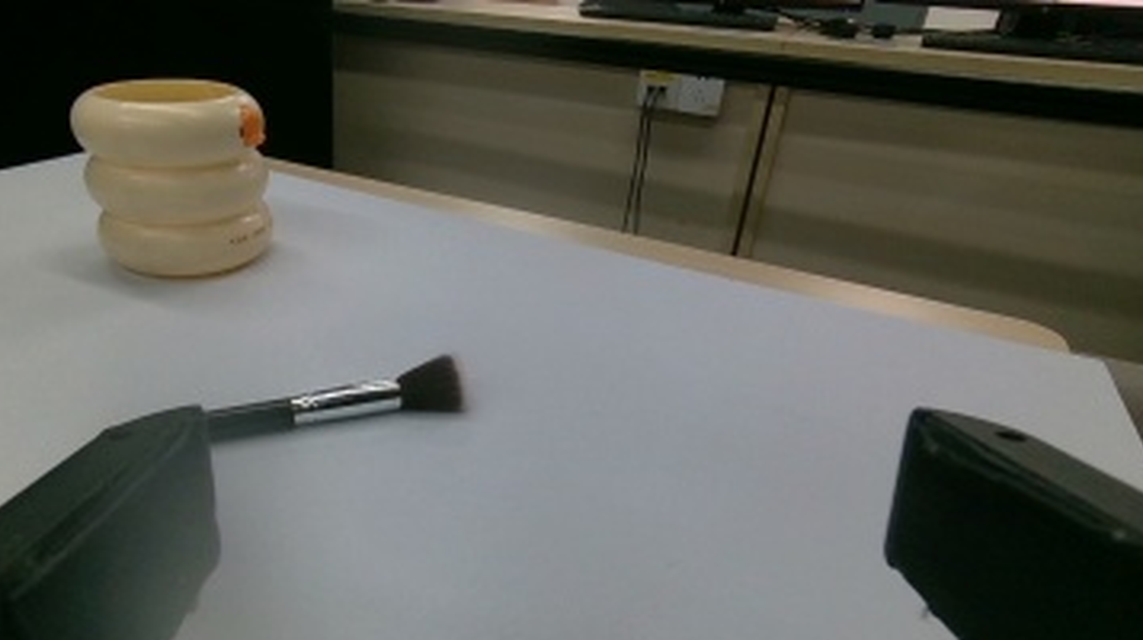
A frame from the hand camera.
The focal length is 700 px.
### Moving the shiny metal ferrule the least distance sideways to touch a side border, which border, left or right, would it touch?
left

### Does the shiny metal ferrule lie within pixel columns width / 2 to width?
no

